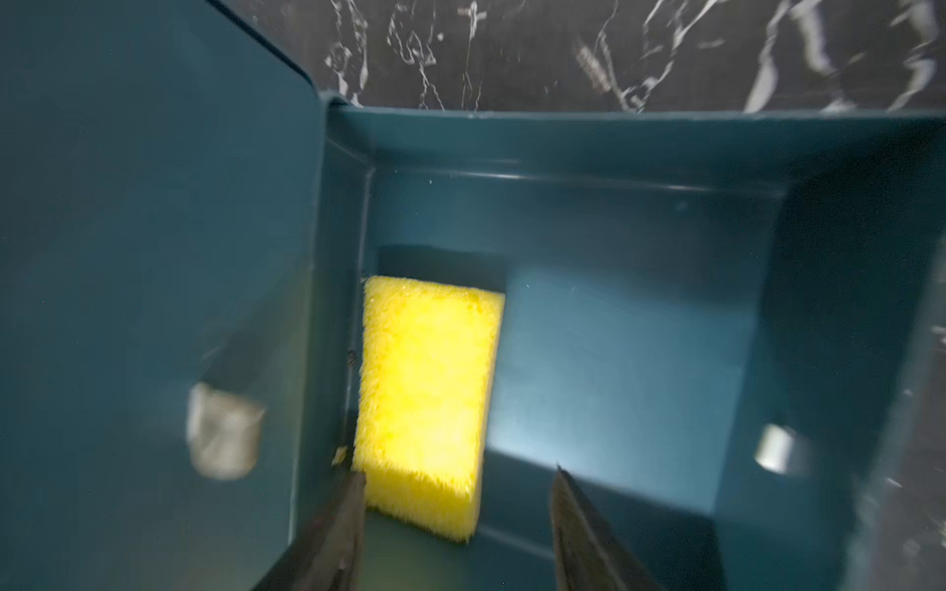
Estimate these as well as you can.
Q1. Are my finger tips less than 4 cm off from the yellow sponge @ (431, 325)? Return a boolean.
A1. False

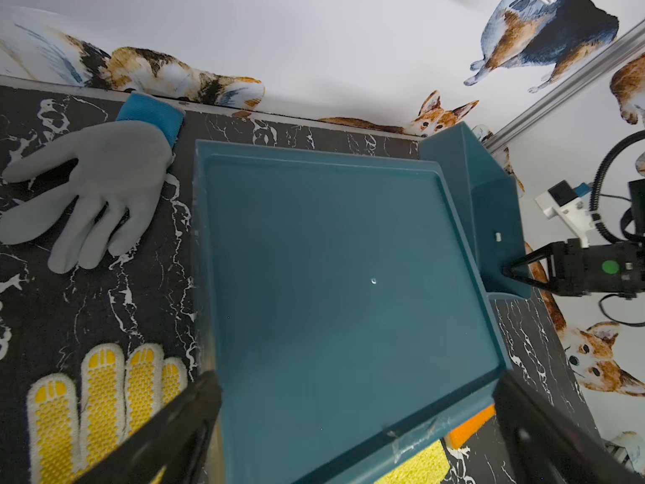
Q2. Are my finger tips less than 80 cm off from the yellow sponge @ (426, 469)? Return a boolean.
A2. True

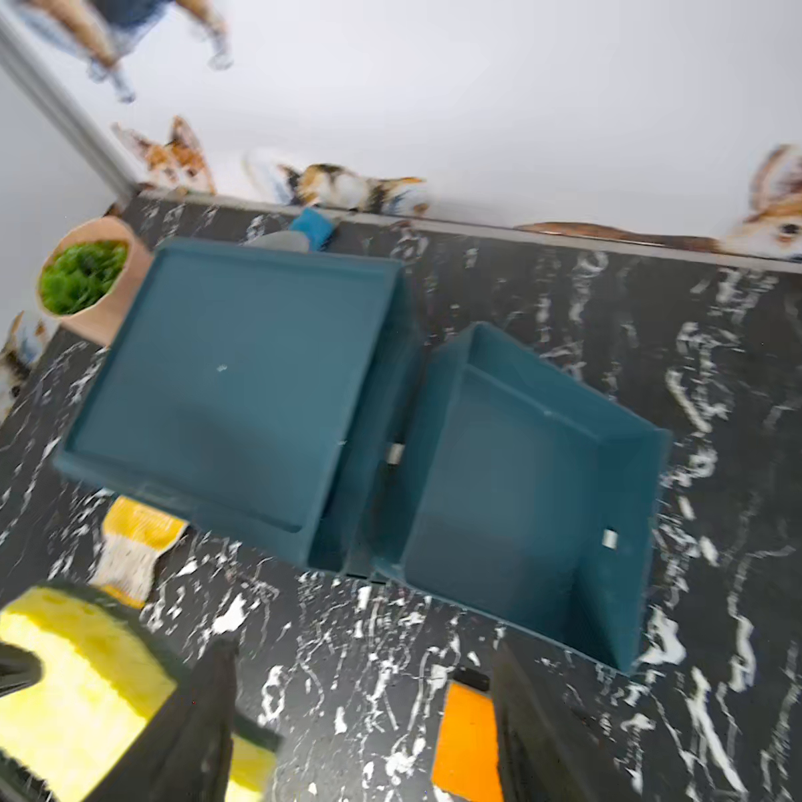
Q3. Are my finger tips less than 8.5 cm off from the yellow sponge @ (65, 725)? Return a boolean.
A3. False

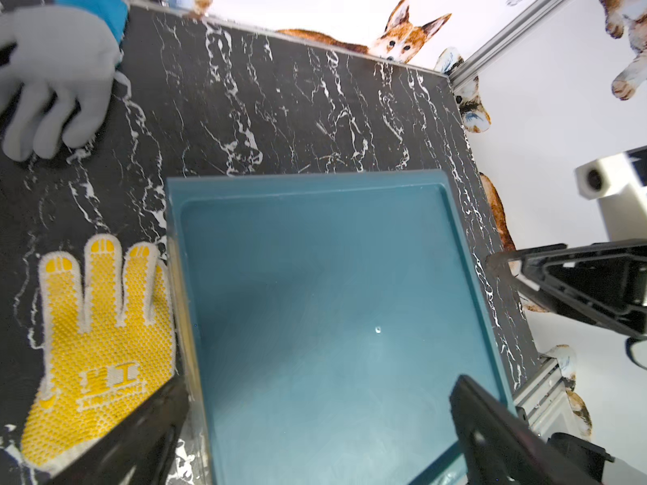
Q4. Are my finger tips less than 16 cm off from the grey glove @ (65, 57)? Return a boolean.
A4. False

